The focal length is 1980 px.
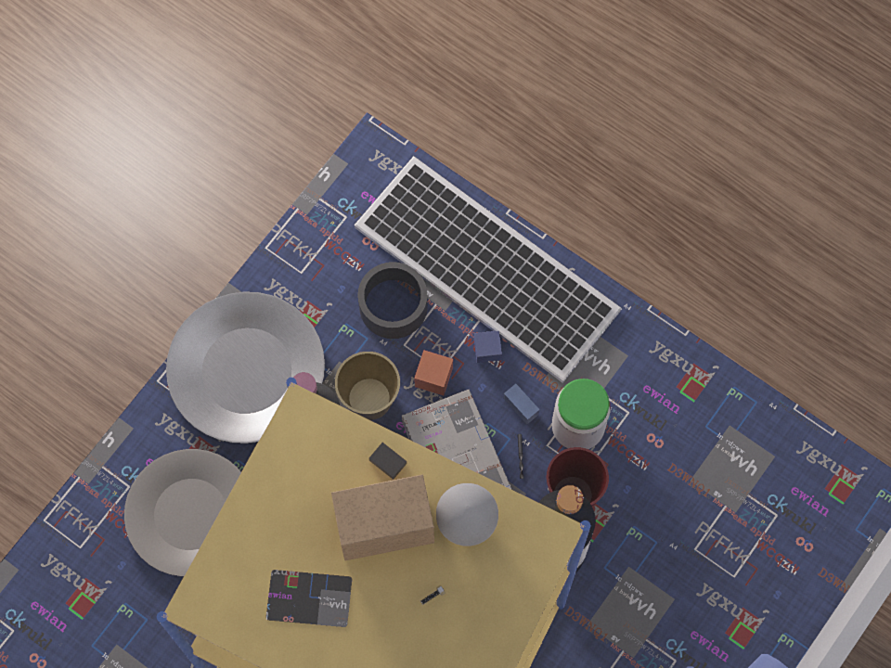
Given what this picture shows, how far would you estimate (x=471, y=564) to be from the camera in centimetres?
209.5

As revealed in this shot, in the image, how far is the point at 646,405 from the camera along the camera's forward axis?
263.6cm

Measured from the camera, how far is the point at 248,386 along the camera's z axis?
8.658ft

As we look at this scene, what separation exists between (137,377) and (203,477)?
838 millimetres

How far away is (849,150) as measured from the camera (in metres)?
3.53

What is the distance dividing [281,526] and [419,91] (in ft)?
5.25

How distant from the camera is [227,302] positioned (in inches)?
104.69

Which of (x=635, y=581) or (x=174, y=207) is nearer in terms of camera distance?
(x=635, y=581)

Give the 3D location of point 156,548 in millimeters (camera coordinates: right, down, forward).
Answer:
(-375, 278, 2564)

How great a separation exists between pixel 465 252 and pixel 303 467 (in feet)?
2.09

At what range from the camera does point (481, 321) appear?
2.67 metres

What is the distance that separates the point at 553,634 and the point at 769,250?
115.9 cm

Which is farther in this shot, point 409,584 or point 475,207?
point 475,207

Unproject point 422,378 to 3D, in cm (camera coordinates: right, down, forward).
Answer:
(-3.0, 5.9, 260.4)

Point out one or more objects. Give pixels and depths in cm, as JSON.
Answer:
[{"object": "box", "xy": [383, 517], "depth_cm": 203.1}, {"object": "card", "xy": [309, 598], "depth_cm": 208.3}]

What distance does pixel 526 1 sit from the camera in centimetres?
362.5

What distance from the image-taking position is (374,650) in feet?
6.78

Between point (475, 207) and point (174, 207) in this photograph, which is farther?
point (174, 207)
